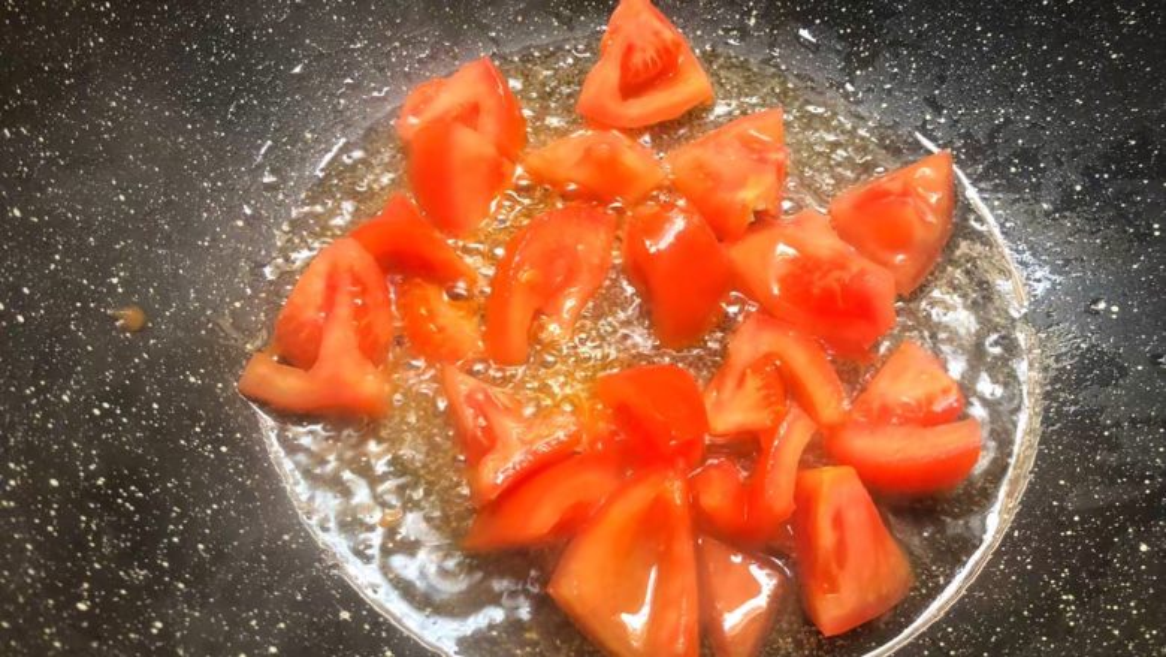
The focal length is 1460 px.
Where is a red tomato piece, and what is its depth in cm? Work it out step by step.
Position in the image: (815, 282)
Opposite edges: (743, 237), (890, 328)
Span in pixels = √((890 − 743)² + (328 − 237)²) = 173 px
Real span ≈ 4.1 cm
Depth = focal length × real span / span in pixels = 1460 × 4.1 / 173 = 34.6 cm
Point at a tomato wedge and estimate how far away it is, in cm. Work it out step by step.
Position in the image: (845, 552)
Opposite edges: (824, 467), (861, 623)
Span in pixels = √((861 − 824)² + (623 − 467)²) = 160 px
Real span ≈ 3.4 cm
Depth = focal length × real span / span in pixels = 1460 × 3.4 / 160 = 31.0 cm
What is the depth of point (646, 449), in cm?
32.4
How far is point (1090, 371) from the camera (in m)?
0.367
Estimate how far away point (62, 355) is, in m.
0.322
